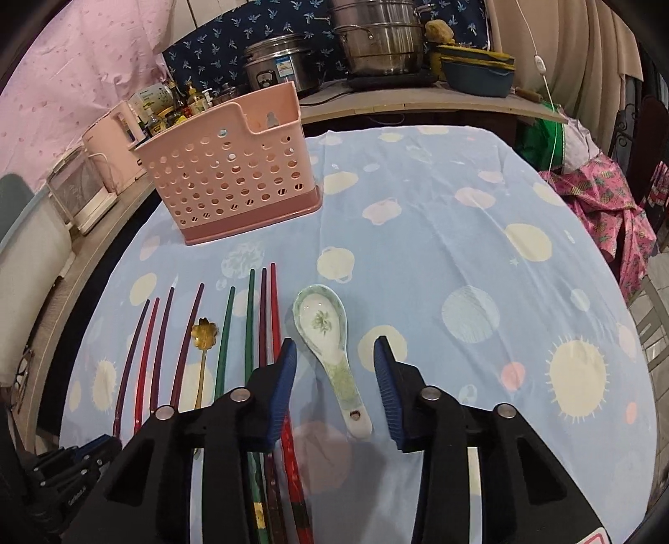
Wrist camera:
The camera's distance to the ceramic spoon located at (330,342) comes out to 7.0 inches.
The segment joining the spot at pixel (160,339) and the ceramic spoon located at (330,342) has a length of 6.9 inches.
Along the camera's viewing axis, the spot at pixel (410,390) is 3.2 inches out.
